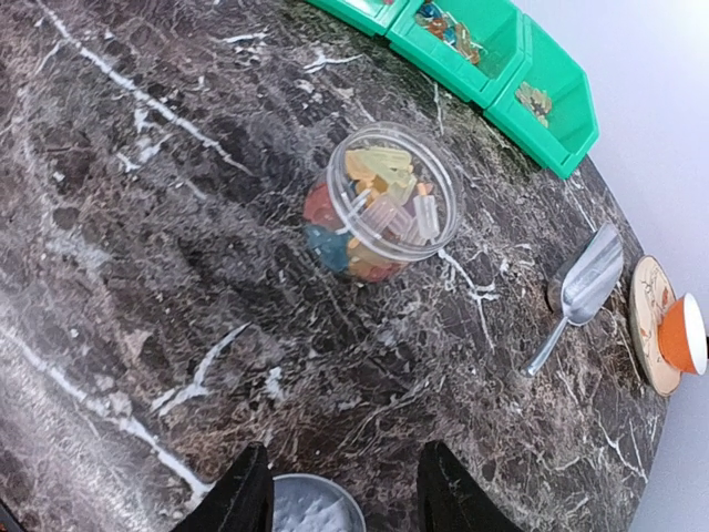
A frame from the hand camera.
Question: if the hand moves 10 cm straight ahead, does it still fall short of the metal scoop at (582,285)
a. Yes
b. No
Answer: a.

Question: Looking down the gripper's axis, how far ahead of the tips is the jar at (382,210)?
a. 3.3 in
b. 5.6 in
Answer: b.

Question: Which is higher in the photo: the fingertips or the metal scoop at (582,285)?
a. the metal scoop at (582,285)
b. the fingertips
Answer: a.

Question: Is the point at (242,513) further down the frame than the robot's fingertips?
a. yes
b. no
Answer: a.

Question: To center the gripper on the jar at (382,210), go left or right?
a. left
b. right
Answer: b.

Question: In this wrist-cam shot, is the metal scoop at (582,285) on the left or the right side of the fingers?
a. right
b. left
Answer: a.

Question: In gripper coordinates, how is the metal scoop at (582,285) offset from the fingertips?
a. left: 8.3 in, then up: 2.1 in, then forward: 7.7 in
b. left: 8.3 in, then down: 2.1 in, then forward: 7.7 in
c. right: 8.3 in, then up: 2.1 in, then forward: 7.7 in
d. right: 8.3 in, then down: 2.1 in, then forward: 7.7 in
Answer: d.

